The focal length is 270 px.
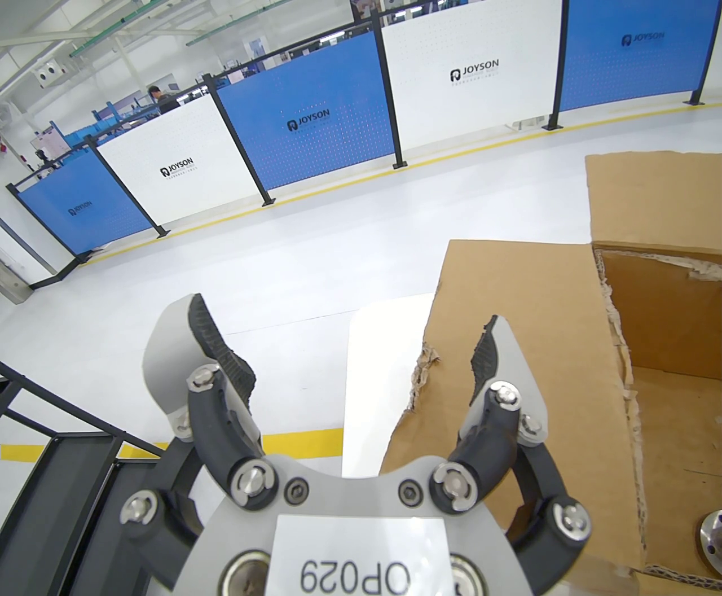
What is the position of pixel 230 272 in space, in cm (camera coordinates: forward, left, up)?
(206.9, 92.6, 24.3)

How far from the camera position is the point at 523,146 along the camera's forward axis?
2208 millimetres

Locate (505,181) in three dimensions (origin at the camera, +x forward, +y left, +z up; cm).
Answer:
(189.1, -111.2, 88.3)

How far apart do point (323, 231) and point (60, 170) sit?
3.113 meters

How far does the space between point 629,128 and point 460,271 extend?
122.78 inches

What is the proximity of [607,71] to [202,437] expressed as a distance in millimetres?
3546

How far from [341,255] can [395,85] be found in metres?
1.618

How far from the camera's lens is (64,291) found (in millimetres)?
2843

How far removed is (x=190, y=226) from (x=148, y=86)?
93.94 inches

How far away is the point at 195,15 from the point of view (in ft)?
10.125

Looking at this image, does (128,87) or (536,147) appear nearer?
(536,147)

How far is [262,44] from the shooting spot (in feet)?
10.825

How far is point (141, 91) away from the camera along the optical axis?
344.4 centimetres

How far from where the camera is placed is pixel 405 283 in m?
1.463

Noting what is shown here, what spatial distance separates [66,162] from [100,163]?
1.371 feet

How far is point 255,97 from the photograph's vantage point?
7.399 feet

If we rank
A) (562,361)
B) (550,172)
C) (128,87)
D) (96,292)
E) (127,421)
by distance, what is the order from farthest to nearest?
1. (128,87)
2. (96,292)
3. (550,172)
4. (127,421)
5. (562,361)

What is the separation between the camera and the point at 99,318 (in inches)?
85.01

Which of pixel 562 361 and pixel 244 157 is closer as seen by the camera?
pixel 562 361

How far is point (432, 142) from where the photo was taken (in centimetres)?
251.5

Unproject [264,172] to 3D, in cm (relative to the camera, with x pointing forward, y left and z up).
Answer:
(269.8, 87.3, 133.7)

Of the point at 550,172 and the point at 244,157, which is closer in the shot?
the point at 550,172

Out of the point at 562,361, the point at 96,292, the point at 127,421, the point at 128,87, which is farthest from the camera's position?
the point at 128,87
